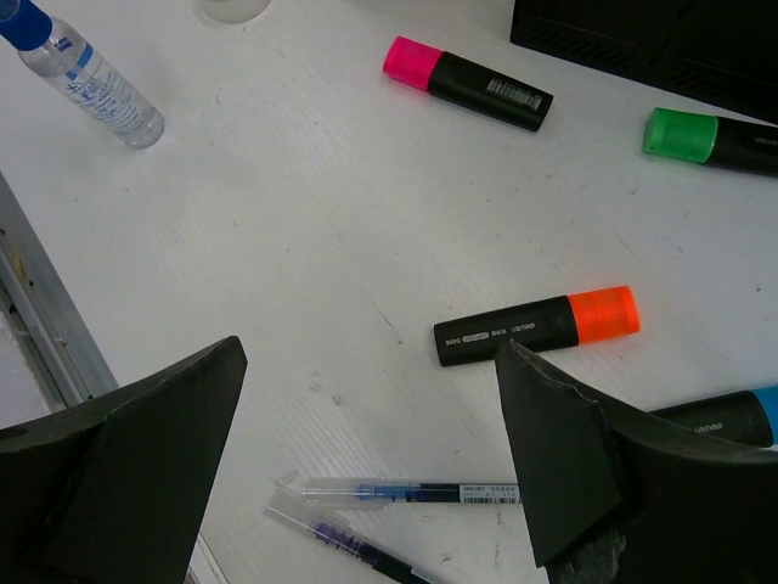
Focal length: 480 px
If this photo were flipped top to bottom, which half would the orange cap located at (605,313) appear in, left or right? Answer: right
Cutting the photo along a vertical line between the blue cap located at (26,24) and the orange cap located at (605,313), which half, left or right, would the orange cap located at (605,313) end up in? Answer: right
